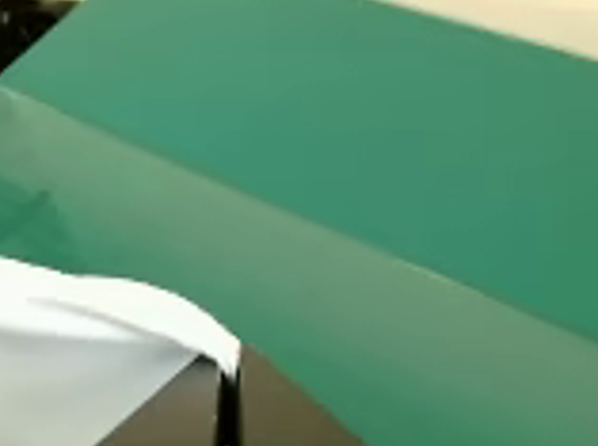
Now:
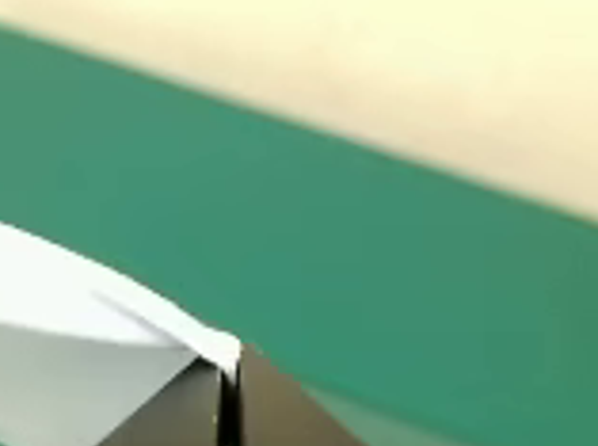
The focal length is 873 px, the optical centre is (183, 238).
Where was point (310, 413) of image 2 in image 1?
on the gripper
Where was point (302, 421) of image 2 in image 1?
on the gripper
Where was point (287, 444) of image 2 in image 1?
on the gripper
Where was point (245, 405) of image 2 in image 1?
on the gripper
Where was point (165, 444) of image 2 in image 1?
on the gripper
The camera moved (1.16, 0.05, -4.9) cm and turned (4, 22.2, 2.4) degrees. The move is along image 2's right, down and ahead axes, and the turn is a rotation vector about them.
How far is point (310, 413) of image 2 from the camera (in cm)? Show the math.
Match in image 1: it moves with the camera, so can't triangulate
Depth ≈ 13.2 cm
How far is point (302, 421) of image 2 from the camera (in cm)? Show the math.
Match in image 1: it moves with the camera, so can't triangulate
Depth ≈ 12.8 cm
